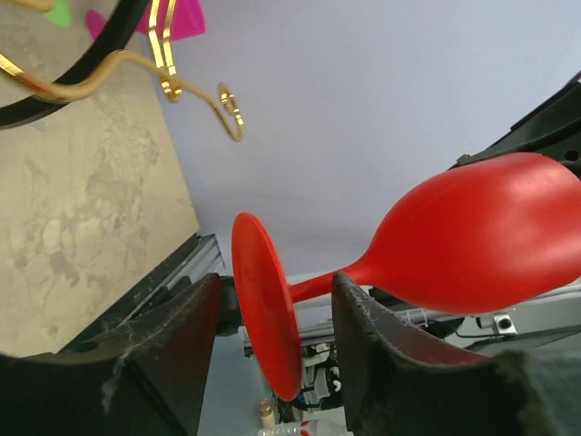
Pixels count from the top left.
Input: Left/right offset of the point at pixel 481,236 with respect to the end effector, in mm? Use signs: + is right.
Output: +93
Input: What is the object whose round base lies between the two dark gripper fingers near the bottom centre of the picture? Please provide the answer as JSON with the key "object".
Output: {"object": "red stemmed glass"}
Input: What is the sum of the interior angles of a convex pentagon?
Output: The interior angles of a convex pentagon sum to 540 degrees.
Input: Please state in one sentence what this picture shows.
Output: The picture shows a close view of a gripper with a red stemmed glass between its dark fingers, with a gold-coloured wire structure visible nearby.
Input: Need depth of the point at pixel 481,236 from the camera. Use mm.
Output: 158
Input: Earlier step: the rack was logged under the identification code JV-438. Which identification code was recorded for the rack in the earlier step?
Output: The rack was recorded under the code JV-438.
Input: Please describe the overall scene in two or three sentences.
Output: A red stemmed glass is positioned at a dark gripper in the foreground, seen against a plain pale grey background. At the upper left, curved gold-coloured wire and a dark curved band appear above a beige surface, with a bright pink item beside them. Assorted small items are partly visible in the background at the lower right.
